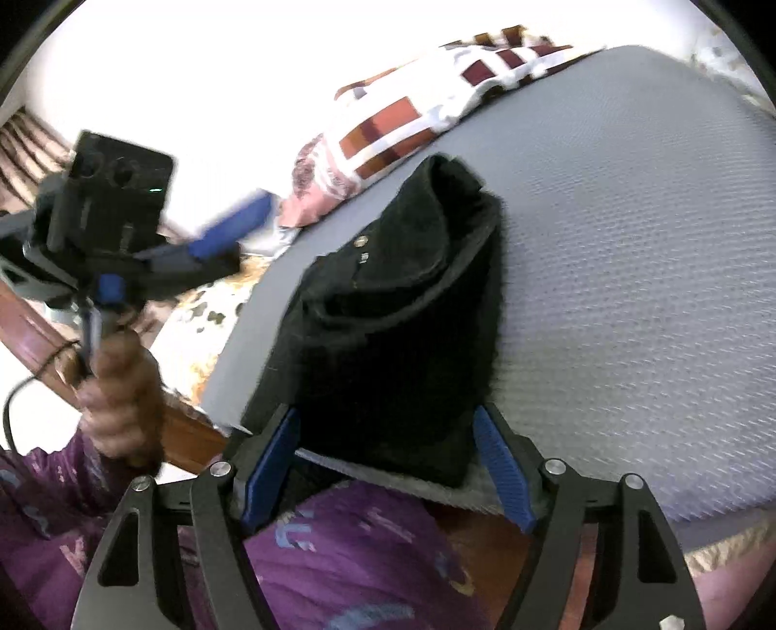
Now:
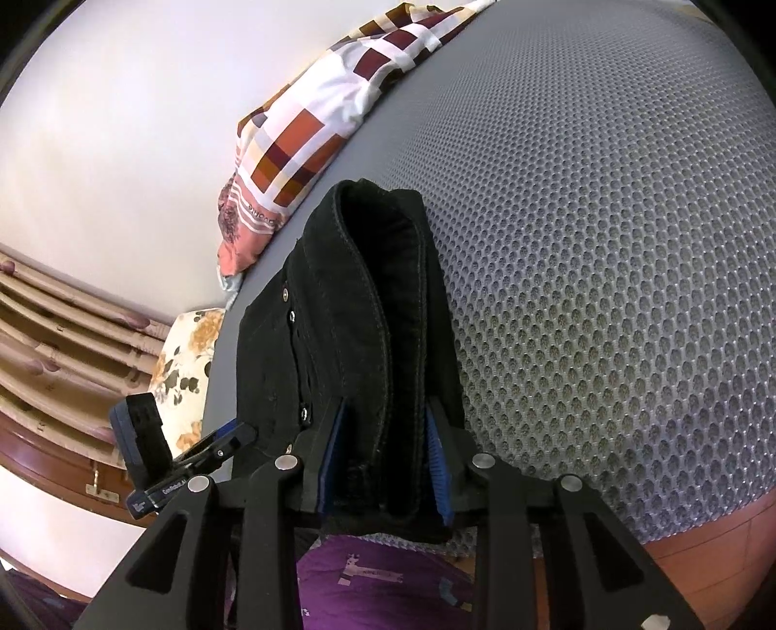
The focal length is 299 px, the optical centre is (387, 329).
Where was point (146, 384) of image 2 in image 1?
[172, 307]
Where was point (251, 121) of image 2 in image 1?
[351, 91]
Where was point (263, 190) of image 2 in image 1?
[347, 158]
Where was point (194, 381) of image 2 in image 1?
[221, 316]
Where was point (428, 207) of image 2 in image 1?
[504, 217]
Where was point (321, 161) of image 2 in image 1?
[409, 148]
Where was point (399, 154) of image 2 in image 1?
[487, 162]
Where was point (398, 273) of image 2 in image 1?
[475, 254]
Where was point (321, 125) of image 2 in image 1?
[418, 115]
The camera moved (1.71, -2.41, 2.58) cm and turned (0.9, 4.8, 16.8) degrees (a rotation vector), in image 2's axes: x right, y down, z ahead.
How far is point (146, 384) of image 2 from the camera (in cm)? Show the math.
Match in image 1: (172, 307)
Lens distortion: too large to triangulate
Depth by eye ≈ 95.6 cm
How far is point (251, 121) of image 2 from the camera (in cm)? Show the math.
Match in image 1: (351, 91)
Lens distortion: too large to triangulate
Depth by eye ≈ 44.7 cm
